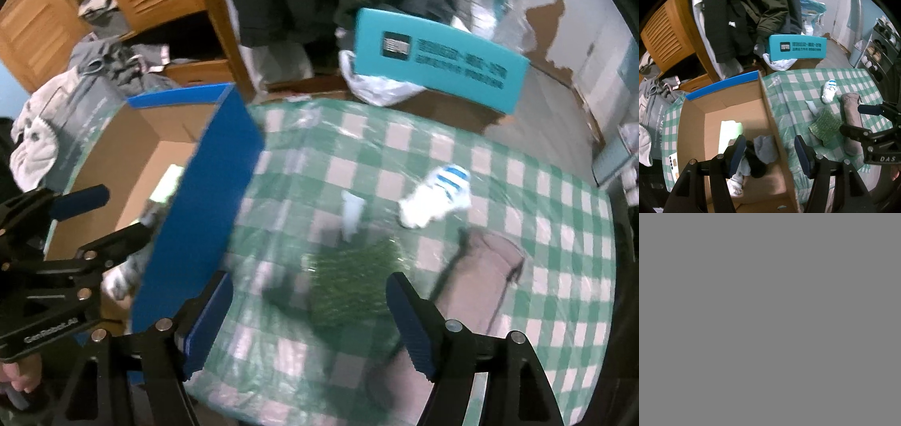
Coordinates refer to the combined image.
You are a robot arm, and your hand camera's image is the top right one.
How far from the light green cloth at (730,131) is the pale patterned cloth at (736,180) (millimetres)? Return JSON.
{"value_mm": 135}
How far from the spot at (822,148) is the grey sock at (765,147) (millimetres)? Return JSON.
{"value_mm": 159}
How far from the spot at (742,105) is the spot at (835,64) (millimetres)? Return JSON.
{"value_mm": 1197}
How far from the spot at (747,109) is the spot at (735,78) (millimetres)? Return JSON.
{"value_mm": 109}
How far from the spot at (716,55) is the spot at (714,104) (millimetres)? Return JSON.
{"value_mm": 319}
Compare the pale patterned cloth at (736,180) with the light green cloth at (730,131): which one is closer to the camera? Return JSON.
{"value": "pale patterned cloth"}
